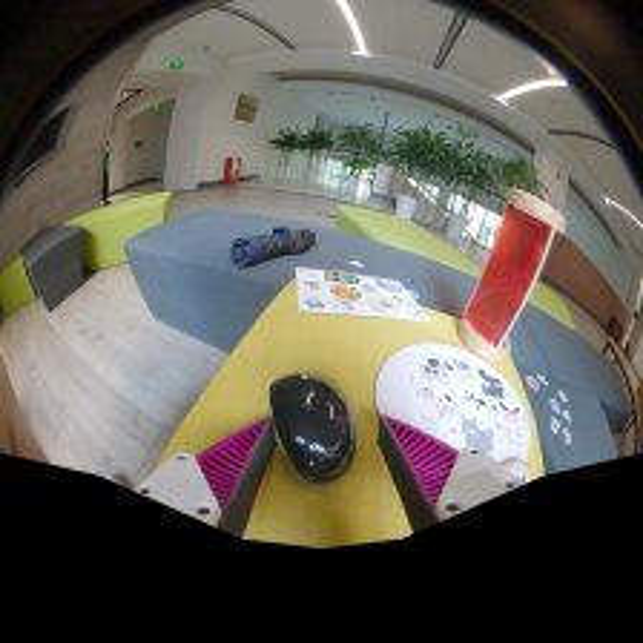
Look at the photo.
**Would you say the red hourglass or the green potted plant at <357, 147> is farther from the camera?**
The green potted plant.

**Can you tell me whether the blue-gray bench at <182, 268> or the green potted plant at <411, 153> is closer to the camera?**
The blue-gray bench.

